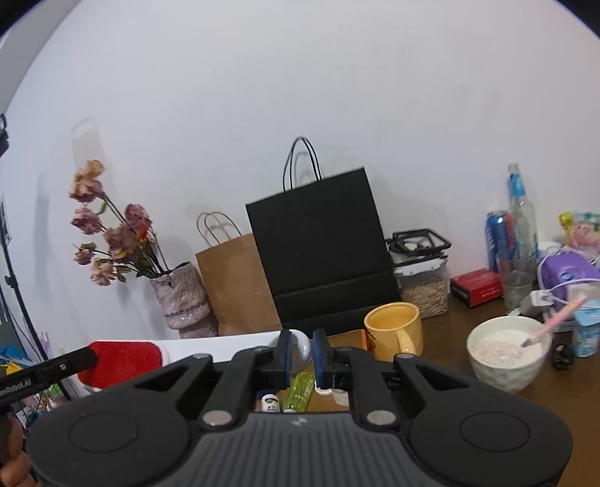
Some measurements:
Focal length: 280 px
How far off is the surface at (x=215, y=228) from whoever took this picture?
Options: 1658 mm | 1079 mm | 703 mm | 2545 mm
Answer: 703 mm
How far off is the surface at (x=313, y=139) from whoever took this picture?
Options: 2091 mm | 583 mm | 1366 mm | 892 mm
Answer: 583 mm
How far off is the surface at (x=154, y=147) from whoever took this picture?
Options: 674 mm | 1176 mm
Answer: 674 mm
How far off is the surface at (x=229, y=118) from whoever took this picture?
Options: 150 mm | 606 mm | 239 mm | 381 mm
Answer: 606 mm
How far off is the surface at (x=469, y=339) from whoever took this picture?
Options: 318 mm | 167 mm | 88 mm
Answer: 318 mm
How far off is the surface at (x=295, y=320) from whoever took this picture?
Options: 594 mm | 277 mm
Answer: 594 mm
